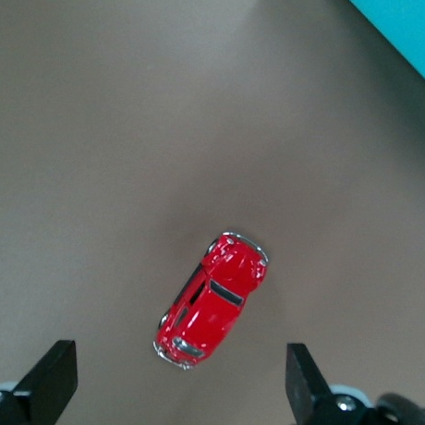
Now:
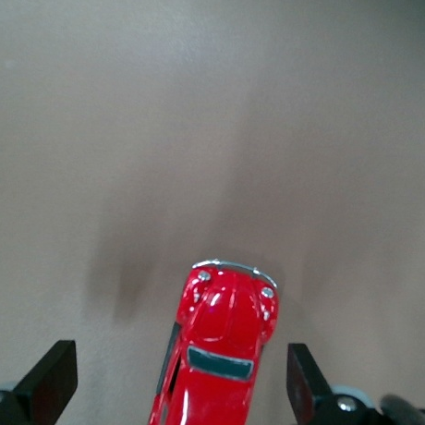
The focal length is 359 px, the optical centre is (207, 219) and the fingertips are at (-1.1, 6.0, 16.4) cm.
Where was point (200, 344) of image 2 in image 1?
[218, 279]
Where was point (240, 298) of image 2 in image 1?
[246, 262]
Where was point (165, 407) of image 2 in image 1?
[186, 310]
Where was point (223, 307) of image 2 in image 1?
[235, 263]
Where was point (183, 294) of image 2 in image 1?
[210, 248]
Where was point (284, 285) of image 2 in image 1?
[271, 262]
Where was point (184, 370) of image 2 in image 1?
[206, 291]
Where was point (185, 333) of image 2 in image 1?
[209, 271]
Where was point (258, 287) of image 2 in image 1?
[257, 258]
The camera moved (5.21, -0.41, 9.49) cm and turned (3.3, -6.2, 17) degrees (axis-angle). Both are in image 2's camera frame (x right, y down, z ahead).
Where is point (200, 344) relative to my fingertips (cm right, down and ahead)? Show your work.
Same point in image 1: (218, 279)
Lens distortion: small
Without the rotation = (218, 279) rotated by (-3.3, 6.2, -17) degrees = (278, 289)
Shift in x = 278 - 200 = 78 px
Pixels from centre = 278 - 207 = 71 px
Depth = (focal length · move right - pixels from centre · move ahead) / shift = (359 · 5.21 - 71 · 9.49) / 78 = (1870.39 - 673.79) / 78 = 1196.6 / 78 = 15.3 cm
Right of the camera = (x - centre x) · depth / focal length = (200 - 207) · 15.3 / 359 = -0.3 cm
Down from the camera = (y - centre y) · depth / focal length = (344 - 219) · 15.3 / 359 = 5.3 cm
Offset = (right, down, depth) - fingertips = (-0.3, 5.3, 15.3) - (-1.1, 6.0, 16.4) = (0.8, -0.7, -1.1) cm
Between the fingers? yes
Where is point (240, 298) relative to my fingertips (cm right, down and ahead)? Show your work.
Same point in image 1: (246, 262)
Lens distortion: small
Without the rotation = (246, 262) rotated by (-3.3, 6.2, -17) degrees = (300, 264)
Shift in x = 300 - 240 = 60 px
Pixels from centre = 300 - 207 = 93 px
Depth = (focal length · move right - pixels from centre · move ahead) / shift = (359 · 5.21 - 93 · 9.49) / 60 = (1870.39 - 882.57) / 60 = 987.82 / 60 = 16.5 cm
Right of the camera = (x - centre x) · depth / focal length = (240 - 207) · 16.5 / 359 = 1.5 cm
Down from the camera = (y - centre y) · depth / focal length = (298 - 219) · 16.5 / 359 = 3.6 cm
Offset = (right, down, depth) - fingertips = (1.5, 3.6, 16.5) - (-1.1, 6.0, 16.4) = (2.6, -2.4, 0.1) cm
Between the fingers? no
